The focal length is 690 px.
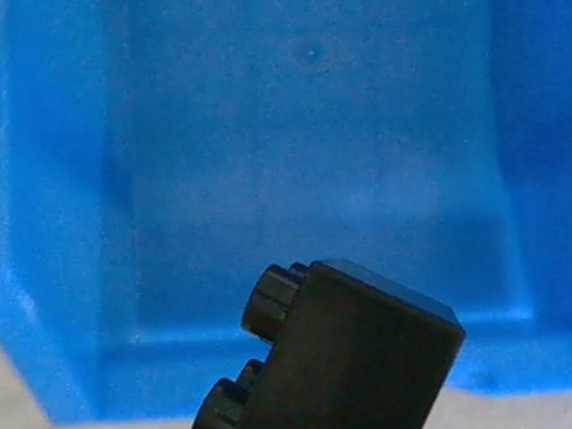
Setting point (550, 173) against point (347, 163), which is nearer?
point (550, 173)

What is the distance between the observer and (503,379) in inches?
6.88

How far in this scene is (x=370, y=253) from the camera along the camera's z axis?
0.755 ft

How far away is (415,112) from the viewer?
238 mm

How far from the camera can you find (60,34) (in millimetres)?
160

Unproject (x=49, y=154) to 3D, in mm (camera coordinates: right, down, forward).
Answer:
(-50, -13, 145)

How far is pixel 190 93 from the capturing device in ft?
0.77

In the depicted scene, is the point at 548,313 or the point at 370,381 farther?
the point at 548,313

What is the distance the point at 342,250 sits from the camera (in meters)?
0.23

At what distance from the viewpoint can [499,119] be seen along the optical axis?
0.23 metres

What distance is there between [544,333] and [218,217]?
0.356 feet

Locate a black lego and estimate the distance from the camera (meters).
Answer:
(337, 412), 0.077 meters

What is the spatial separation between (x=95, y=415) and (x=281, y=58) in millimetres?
134

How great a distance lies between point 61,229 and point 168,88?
0.10m

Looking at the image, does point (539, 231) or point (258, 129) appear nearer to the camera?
point (539, 231)

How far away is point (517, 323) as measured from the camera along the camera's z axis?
223 mm

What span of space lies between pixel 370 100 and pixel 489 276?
72 millimetres

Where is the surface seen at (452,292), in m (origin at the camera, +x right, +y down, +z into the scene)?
(0.056, 0.026, 0.229)
